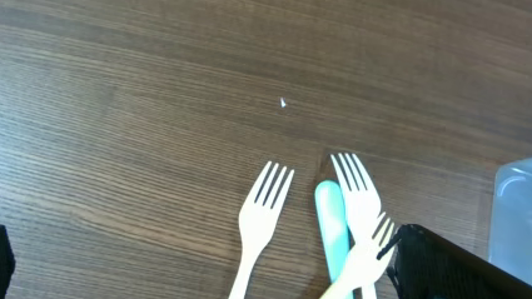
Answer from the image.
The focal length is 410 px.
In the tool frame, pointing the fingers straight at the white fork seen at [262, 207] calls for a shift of 4.1cm to the right and 12.3cm down.
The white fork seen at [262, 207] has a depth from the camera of 29.0cm.
